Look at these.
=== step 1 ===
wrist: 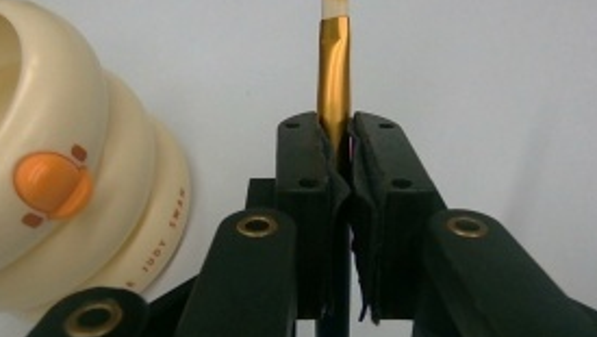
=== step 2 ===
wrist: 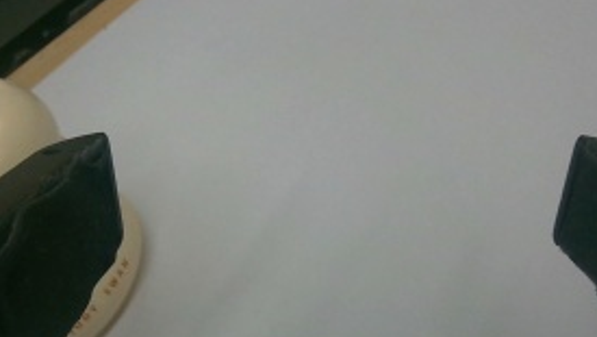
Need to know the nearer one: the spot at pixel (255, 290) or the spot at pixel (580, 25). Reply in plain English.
Looking at the spot at pixel (255, 290) and the spot at pixel (580, 25), what sits nearer the lens is the spot at pixel (255, 290).
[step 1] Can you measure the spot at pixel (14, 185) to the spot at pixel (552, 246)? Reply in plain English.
The 3D distance between the spot at pixel (14, 185) and the spot at pixel (552, 246) comes to 7.1 inches.
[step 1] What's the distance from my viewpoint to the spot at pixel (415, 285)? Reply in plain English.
The spot at pixel (415, 285) sits 3.3 inches from the camera.
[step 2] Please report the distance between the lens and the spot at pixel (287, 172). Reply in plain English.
The spot at pixel (287, 172) is at a depth of 9.7 inches.
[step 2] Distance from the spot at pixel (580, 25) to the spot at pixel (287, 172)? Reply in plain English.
The distance separating the spot at pixel (287, 172) and the spot at pixel (580, 25) is roughly 7.2 inches.
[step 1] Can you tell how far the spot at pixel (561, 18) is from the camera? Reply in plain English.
The distance from the camera to the spot at pixel (561, 18) is 8.5 inches.
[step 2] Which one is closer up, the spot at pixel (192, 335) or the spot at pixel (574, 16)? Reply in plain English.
The spot at pixel (192, 335) and the spot at pixel (574, 16) differ in depth, and the closer of them is the spot at pixel (192, 335).
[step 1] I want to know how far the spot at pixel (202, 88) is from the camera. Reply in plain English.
From the lens, the spot at pixel (202, 88) is about 9.8 inches away.
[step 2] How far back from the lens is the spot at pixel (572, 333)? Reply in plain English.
The distance from the camera to the spot at pixel (572, 333) is 6.3 inches.
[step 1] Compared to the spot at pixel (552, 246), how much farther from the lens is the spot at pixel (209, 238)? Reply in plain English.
The spot at pixel (209, 238) sits deeper in the scene than the spot at pixel (552, 246), by 1.4 inches.
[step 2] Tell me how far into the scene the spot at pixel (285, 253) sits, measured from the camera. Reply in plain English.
The camera depth at the spot at pixel (285, 253) is 8.4 inches.
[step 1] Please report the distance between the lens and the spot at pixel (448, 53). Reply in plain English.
Relative to the camera, the spot at pixel (448, 53) sits at a depth of 8.7 inches.
